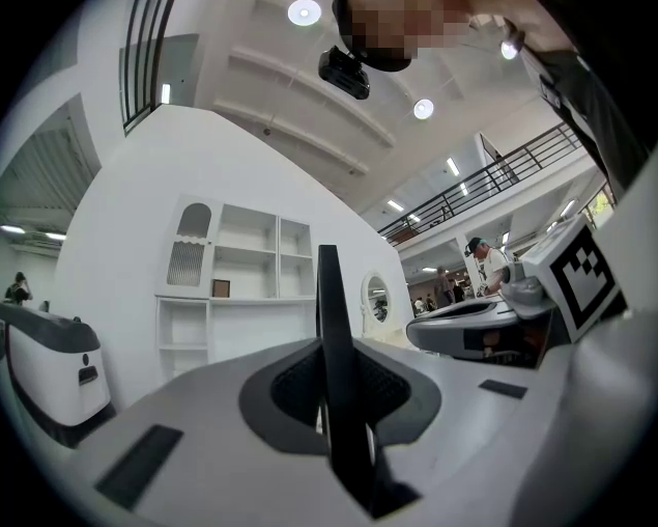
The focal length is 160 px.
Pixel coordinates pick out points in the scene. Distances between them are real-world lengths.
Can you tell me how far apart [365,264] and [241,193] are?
5.207ft

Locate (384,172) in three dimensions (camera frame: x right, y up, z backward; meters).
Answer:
(1.993, 3.266, -4.979)

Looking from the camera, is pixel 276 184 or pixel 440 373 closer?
pixel 440 373

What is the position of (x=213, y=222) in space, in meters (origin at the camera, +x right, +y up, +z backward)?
(-0.704, 0.251, -0.824)

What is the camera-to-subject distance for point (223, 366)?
0.201 feet

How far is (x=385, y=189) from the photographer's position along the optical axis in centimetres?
495.4

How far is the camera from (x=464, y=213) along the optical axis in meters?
2.938

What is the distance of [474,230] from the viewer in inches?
112.30

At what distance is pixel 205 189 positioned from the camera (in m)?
1.068

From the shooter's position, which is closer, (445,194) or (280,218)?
(280,218)

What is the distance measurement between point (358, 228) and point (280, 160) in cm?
137.9

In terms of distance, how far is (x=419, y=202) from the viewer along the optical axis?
555.5 cm

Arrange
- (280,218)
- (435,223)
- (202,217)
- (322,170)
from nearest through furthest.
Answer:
1. (202,217)
2. (280,218)
3. (435,223)
4. (322,170)

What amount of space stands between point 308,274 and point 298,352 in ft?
3.729

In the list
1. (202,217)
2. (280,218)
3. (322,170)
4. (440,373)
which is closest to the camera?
(440,373)

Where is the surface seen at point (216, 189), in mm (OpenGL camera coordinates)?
(-985, 645, -1126)

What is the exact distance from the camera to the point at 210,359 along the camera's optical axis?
2.028 ft

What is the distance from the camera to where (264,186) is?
57.24 inches

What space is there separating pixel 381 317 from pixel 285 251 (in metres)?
1.397

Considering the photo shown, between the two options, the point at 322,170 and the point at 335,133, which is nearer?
the point at 335,133

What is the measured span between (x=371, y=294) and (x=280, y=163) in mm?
2008

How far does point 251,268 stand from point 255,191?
2.560ft

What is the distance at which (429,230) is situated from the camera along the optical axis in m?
3.675
